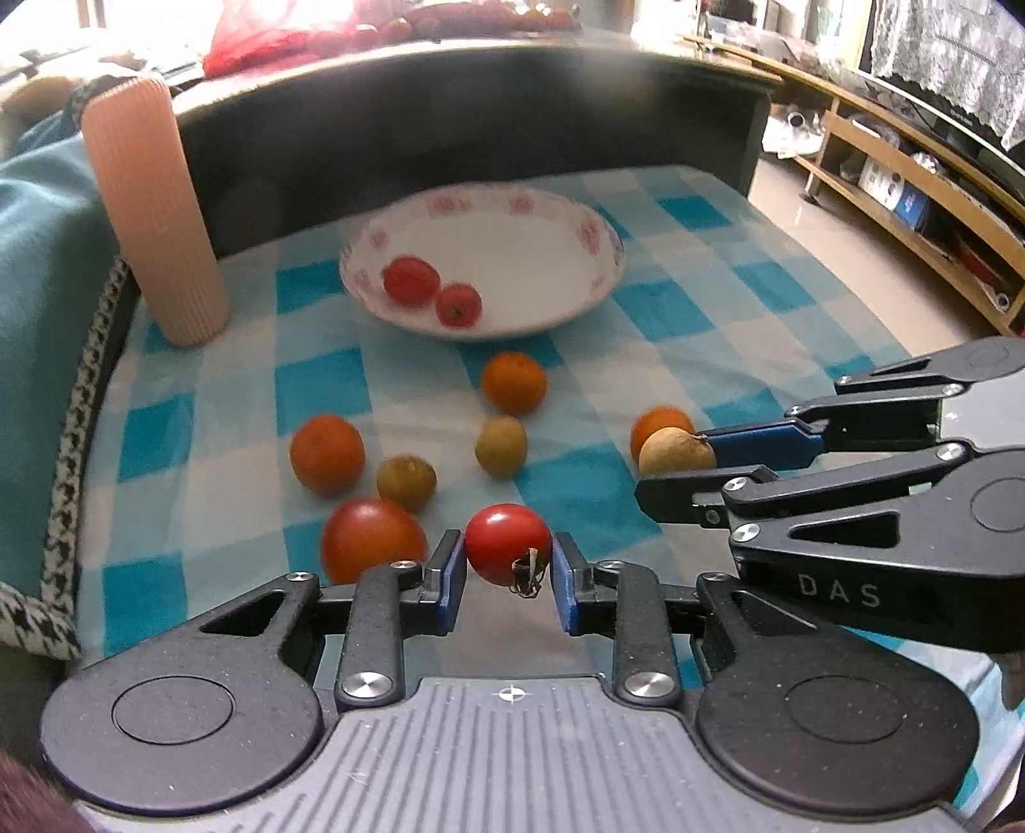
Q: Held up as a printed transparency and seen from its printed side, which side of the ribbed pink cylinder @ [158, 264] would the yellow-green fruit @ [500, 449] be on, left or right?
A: Right.
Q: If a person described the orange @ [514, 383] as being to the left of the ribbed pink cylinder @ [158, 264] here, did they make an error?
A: Yes.
